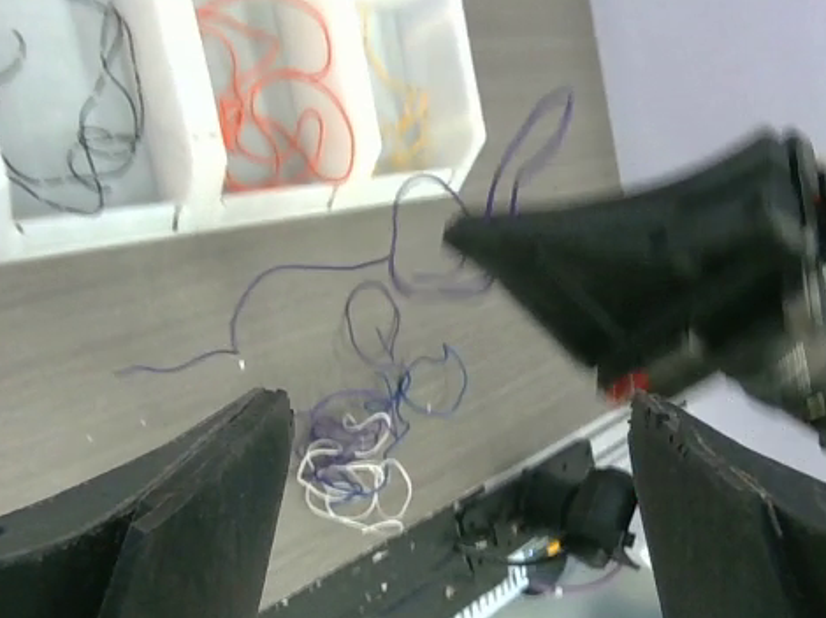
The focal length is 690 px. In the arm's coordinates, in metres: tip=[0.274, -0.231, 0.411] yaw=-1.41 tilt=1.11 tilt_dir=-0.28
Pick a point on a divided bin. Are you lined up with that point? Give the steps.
Divided bin: pixel (178, 64)
Spot straight below the gripper: (60, 381)
Error right in the picture ≈ 0.040 m
Error up in the picture ≈ 0.195 m
Picture right, in the arm's axes = (cos(yaw), sin(yaw)) = (cos(-1.41), sin(-1.41)) = (0.160, -0.987)
Picture up, in the arm's axes = (-sin(yaw), cos(yaw)) = (0.987, 0.160)
Move = error right * picture right + error up * picture up = 0.040 * (0.160, -0.987) + 0.195 * (0.987, 0.160) = (0.199, -0.008) m
New position = tip + move = (0.274, -0.231) + (0.199, -0.008) = (0.473, -0.239) m
Length of the move = sqrt(0.199^2 + (-0.008)^2) = 0.199 m
Lined up (within 0.02 m)? 0.199 >= 0.02, so no
